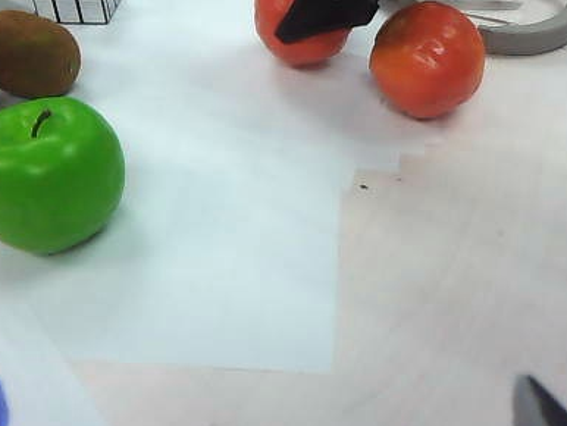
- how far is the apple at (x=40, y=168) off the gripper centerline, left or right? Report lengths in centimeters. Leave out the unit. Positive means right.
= -12.9
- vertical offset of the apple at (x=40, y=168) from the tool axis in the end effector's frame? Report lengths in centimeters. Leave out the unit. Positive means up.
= -10.1
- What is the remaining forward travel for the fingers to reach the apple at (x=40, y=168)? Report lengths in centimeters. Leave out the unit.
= 20.9
